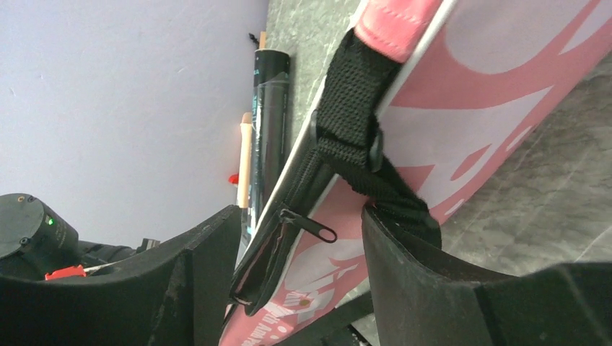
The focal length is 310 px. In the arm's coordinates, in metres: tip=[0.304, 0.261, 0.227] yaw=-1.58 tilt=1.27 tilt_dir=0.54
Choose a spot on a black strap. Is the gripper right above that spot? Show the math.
Black strap: pixel (362, 72)
Spot straight below the gripper: (299, 210)
Error right in the picture ≈ 0.067 m
Error up in the picture ≈ 0.041 m
Picture right, in the arm's axes = (cos(yaw), sin(yaw)) = (cos(-1.58), sin(-1.58)) = (-0.009, -1.000)
Picture up, in the arm's axes = (-sin(yaw), cos(yaw)) = (1.000, -0.009)
Move = error right × picture right + error up × picture up = 0.067 × (-0.009, -1.000) + 0.041 × (1.000, -0.009) = (0.040, -0.067) m
Target = tip + move = (0.304, 0.261) + (0.040, -0.067) = (0.344, 0.194) m
Length of the move = √(0.040² + (-0.067)²) = 0.078 m
Lined up (within 0.02 m)? 0.078 ≥ 0.02, so no
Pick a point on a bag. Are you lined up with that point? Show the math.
Bag: pixel (489, 79)
Spot straight below the gripper: (299, 210)
Error right in the picture ≈ 0.073 m
Error up in the picture ≈ 0.048 m
Picture right, in the arm's axes = (cos(yaw), sin(yaw)) = (cos(-1.58), sin(-1.58)) = (-0.009, -1.000)
Picture up, in the arm's axes = (-sin(yaw), cos(yaw)) = (1.000, -0.009)
Move = error right × picture right + error up × picture up = 0.073 × (-0.009, -1.000) + 0.048 × (1.000, -0.009) = (0.047, -0.073) m
Target = tip + move = (0.304, 0.261) + (0.047, -0.073) = (0.351, 0.188) m
Length of the move = √(0.047² + (-0.073)²) = 0.087 m
Lined up (within 0.02 m)? 0.087 ≥ 0.02, so no
